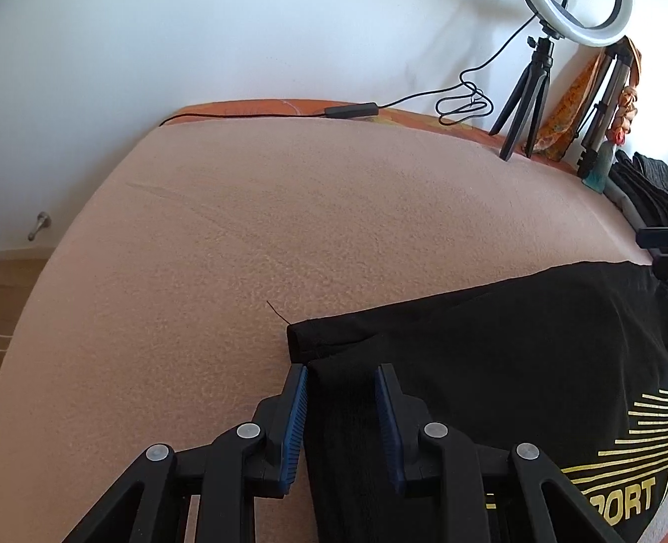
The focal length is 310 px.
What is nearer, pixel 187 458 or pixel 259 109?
pixel 187 458

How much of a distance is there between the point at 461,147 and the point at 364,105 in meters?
0.133

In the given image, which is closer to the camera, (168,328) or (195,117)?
(168,328)

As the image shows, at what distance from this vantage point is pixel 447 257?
195mm

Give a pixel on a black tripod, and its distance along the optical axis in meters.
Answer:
[527,98], 0.293 meters

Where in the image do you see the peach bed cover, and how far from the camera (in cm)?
(298, 212), 20.6 cm

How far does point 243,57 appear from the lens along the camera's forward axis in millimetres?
340

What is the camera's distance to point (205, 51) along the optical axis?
322 mm

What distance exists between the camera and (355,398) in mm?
122

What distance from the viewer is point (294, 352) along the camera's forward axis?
0.134 m

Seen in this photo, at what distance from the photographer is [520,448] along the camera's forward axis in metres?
0.059

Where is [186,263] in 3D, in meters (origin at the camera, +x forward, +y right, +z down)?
(0.167, -0.087, -0.006)

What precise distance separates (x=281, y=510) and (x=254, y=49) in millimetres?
476

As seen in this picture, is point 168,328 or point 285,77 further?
point 285,77

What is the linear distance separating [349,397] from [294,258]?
0.087 m

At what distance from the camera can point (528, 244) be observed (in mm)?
231

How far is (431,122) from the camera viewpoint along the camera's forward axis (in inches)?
15.64

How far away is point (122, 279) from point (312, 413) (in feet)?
0.447

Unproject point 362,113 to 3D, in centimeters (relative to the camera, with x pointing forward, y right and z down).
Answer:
(34.3, 3.3, -19.6)
